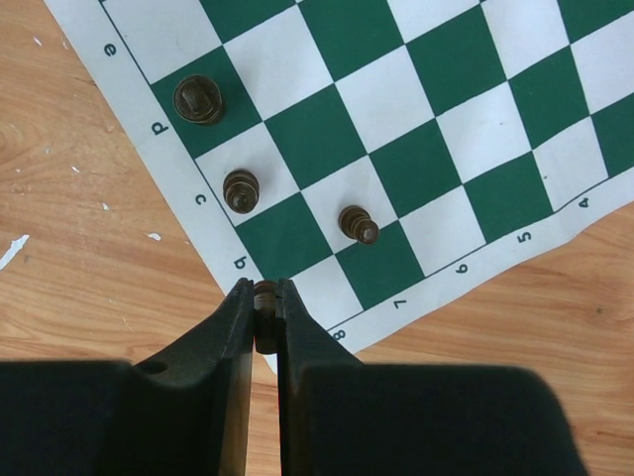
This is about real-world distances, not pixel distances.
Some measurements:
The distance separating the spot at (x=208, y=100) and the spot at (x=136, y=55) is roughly 0.064 m.
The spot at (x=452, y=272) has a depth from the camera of 0.236 m.
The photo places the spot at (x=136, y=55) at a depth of 0.179 m.
